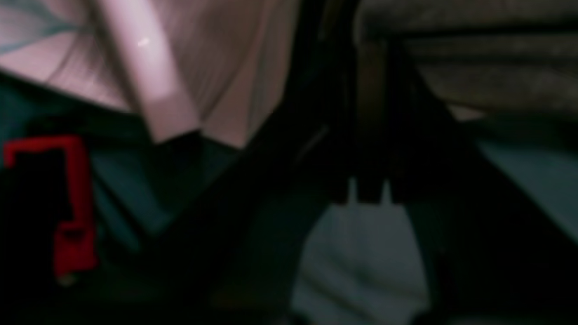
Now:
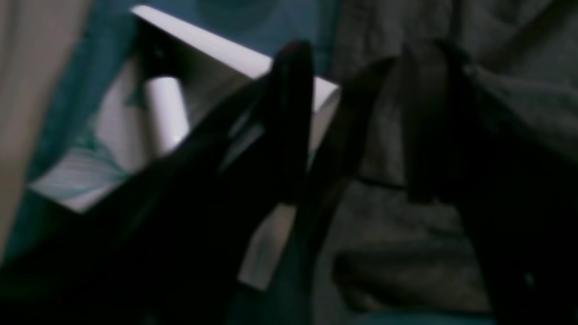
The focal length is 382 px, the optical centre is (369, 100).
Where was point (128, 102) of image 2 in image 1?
out of view
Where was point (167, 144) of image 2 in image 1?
out of view
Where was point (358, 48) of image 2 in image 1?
out of view
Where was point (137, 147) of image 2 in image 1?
out of view
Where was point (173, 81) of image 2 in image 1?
out of view
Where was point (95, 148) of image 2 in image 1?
out of view
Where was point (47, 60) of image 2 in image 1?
out of view
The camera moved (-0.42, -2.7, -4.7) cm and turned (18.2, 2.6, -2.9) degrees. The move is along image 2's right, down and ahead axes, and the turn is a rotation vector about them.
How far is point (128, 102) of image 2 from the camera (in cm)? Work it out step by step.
In image 1: out of view, so can't triangulate
Depth by eye ≈ 20.6 cm
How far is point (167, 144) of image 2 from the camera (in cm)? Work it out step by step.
In image 1: out of view, so can't triangulate
Depth by eye ≈ 19.1 cm
